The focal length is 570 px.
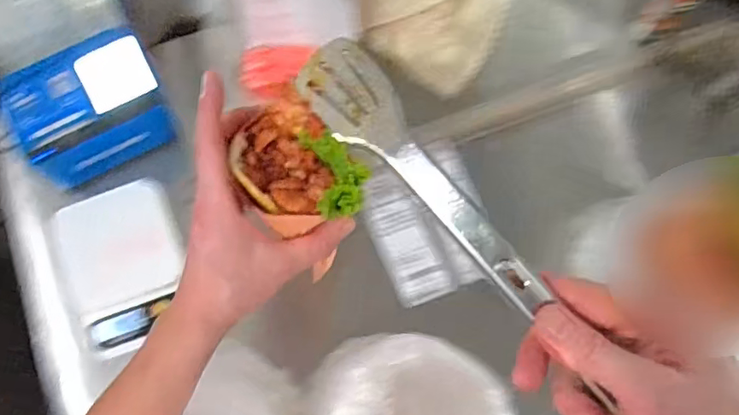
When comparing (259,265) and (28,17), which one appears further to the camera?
(28,17)

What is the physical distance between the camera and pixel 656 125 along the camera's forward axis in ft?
2.696

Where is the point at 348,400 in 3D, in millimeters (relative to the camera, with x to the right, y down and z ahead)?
(-21, 183, 526)

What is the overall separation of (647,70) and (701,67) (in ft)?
0.188

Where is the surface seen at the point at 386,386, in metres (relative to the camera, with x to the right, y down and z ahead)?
(0.013, 0.169, 0.531)

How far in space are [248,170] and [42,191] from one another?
36.8 cm

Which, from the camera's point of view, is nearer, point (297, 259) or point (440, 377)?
point (297, 259)

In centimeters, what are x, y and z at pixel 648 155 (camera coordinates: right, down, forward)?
(36.5, -6.4, 83.3)

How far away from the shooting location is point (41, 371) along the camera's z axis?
0.635 metres

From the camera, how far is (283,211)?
381mm

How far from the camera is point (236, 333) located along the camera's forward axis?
70.7 cm

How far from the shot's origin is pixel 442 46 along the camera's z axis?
29.40 inches

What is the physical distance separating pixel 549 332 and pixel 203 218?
0.222 metres

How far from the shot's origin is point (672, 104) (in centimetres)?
80.7

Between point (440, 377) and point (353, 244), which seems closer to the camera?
point (440, 377)

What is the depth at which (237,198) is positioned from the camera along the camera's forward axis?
0.376 m

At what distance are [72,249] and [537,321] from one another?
569 millimetres

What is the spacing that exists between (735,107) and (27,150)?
2.732 feet

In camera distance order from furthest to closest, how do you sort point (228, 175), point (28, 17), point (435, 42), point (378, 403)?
point (435, 42) > point (28, 17) > point (378, 403) > point (228, 175)

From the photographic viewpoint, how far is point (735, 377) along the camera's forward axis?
11.27 inches

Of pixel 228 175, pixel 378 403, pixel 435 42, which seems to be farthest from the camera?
pixel 435 42

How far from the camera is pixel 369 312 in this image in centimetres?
73.0

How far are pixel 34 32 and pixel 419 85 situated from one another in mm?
462
